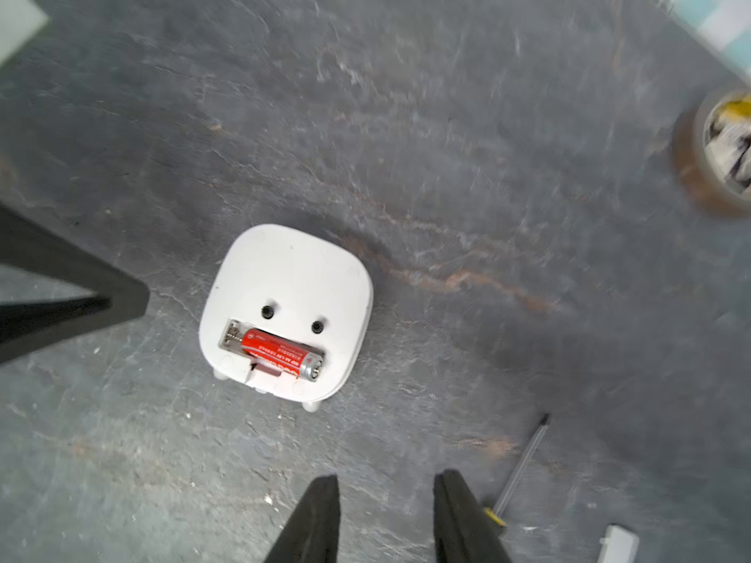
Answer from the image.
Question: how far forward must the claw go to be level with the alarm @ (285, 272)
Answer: 128 mm

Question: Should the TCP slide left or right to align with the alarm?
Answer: left

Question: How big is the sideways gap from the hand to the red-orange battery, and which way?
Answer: left by 61 mm

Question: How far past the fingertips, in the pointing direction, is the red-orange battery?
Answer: 100 mm

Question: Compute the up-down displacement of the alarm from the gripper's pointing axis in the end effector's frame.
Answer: up by 12 mm

